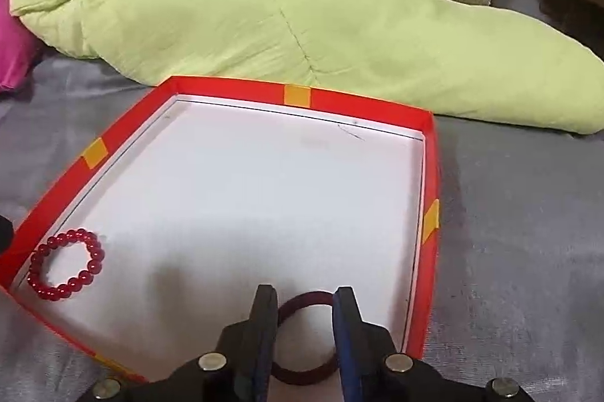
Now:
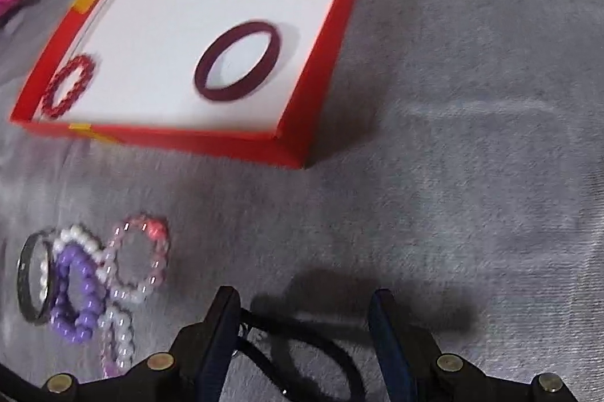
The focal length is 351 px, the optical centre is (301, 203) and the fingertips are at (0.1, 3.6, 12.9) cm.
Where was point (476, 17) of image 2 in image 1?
[512, 301]
